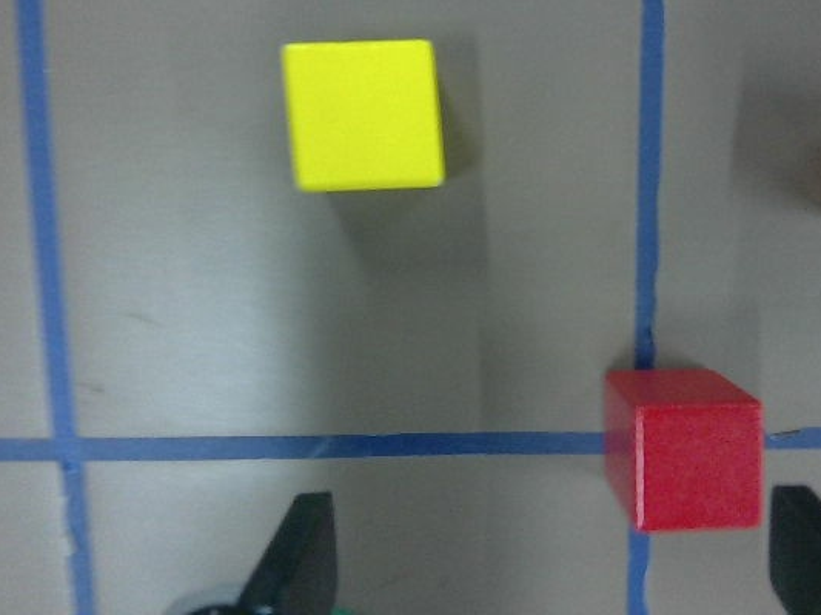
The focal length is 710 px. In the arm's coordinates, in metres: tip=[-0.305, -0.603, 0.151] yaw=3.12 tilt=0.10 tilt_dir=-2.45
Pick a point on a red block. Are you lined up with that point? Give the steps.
Red block: at (683, 429)
Where the gripper would land: (499, 369)
Offset right in the picture ~ 0.061 m
Offset up in the picture ~ -0.014 m
Picture right, in the arm's axes = (cos(yaw), sin(yaw)) = (cos(3.12), sin(3.12)) = (-1.000, 0.022)
Picture up, in the arm's axes = (-sin(yaw), cos(yaw)) = (-0.022, -1.000)
Move = offset right * picture right + offset up * picture up = 0.061 * (-1.000, 0.022) + (-0.014) * (-0.022, -1.000) = (-0.061, 0.015) m
Goal = tip + move = (-0.305, -0.603) + (-0.061, 0.015) = (-0.366, -0.588) m
Distance to move = sqrt((-0.061)**2 + 0.015**2) = 0.063 m
Lined up (within 0.02 m)? 0.063 >= 0.02, so no
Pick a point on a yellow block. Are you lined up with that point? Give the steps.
Yellow block: at (365, 128)
Where the gripper would land: (499, 369)
Offset right in the picture ~ -0.047 m
Offset up in the picture ~ 0.094 m
Picture right, in the arm's axes = (cos(yaw), sin(yaw)) = (cos(3.12), sin(3.12)) = (-1.000, 0.022)
Picture up, in the arm's axes = (-sin(yaw), cos(yaw)) = (-0.022, -1.000)
Move = offset right * picture right + offset up * picture up = -0.047 * (-1.000, 0.022) + 0.094 * (-0.022, -1.000) = (0.045, -0.095) m
Goal = tip + move = (-0.305, -0.603) + (0.045, -0.095) = (-0.260, -0.698) m
Distance to move = sqrt(0.045**2 + (-0.095)**2) = 0.105 m
Lined up (within 0.02 m)? 0.105 >= 0.02, so no
